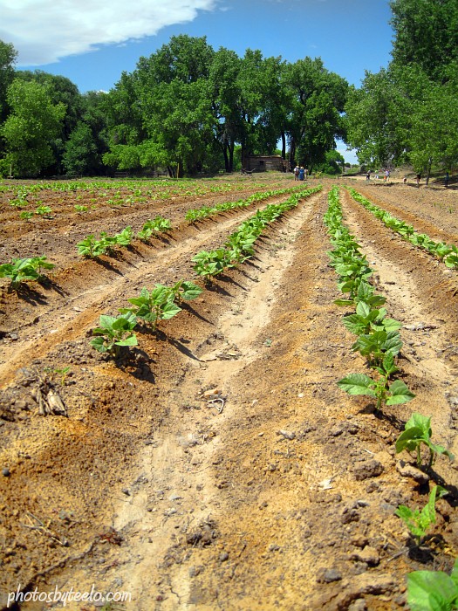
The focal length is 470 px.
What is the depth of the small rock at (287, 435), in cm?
444.5
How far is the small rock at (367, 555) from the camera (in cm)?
296.5
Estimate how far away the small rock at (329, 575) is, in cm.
290.4
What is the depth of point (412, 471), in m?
3.564
